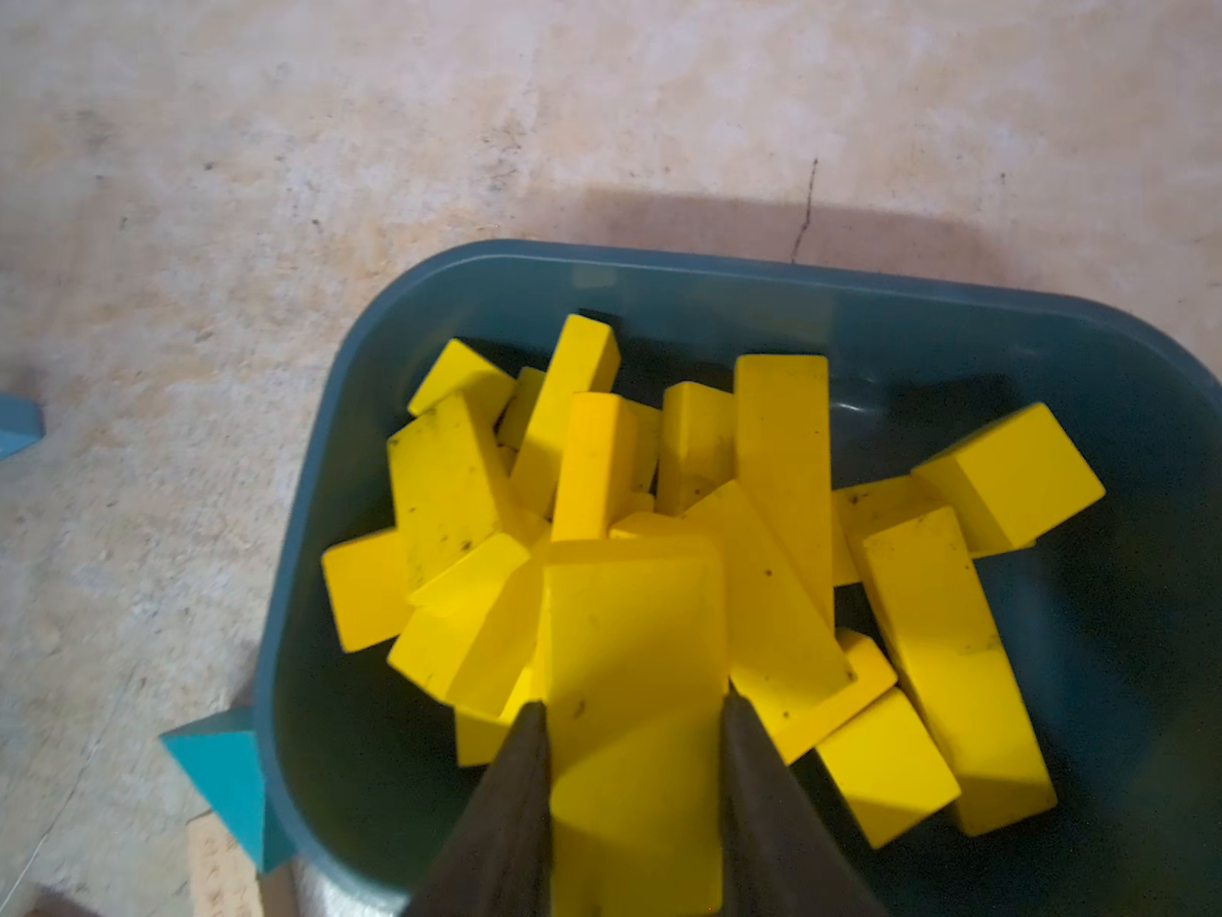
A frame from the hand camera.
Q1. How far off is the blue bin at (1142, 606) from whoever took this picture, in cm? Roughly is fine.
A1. Roughly 15 centimetres.

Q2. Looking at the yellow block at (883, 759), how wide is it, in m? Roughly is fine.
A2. Looks like 0.03 metres.

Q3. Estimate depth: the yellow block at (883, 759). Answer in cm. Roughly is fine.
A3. 15 centimetres or so.

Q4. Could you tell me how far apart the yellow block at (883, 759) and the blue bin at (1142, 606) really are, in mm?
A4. I get 83 millimetres.

